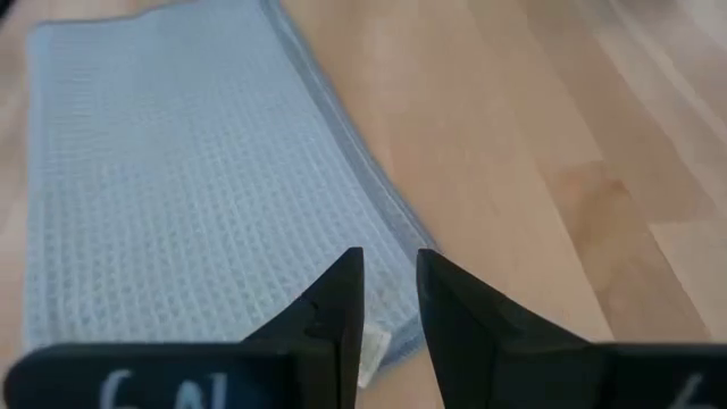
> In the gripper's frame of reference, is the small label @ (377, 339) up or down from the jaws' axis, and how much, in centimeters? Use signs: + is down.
7
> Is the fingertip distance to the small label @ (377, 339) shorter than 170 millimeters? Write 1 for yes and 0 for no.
1
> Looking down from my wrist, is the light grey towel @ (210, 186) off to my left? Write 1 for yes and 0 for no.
1
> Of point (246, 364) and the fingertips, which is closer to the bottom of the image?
point (246, 364)
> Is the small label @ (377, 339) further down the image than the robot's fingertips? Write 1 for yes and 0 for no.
1
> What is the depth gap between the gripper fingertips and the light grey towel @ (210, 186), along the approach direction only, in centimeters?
12
